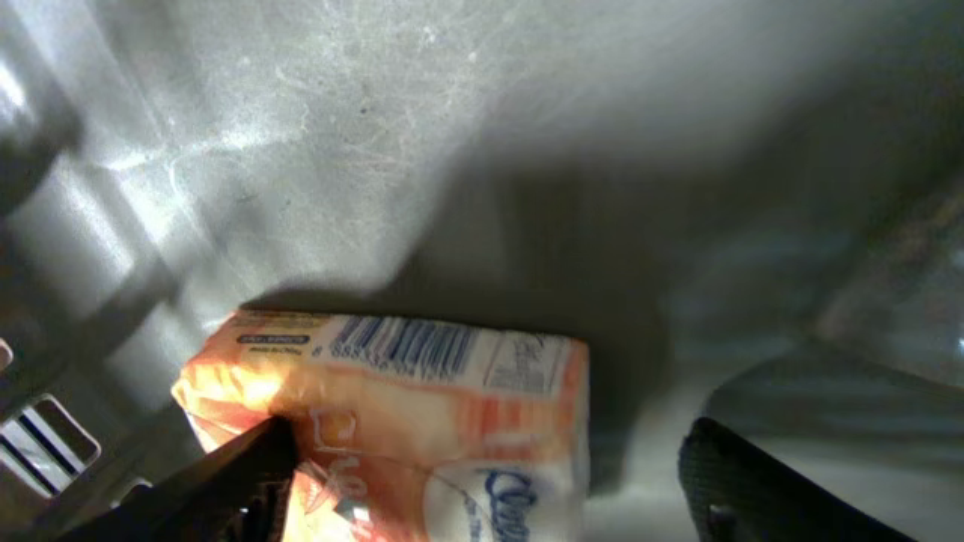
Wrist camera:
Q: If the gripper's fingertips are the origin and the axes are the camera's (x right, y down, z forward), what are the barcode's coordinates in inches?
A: (-0.4, -0.8, -0.3)
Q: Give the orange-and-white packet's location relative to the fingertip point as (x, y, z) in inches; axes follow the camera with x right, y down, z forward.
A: (-0.3, -0.5, -0.6)
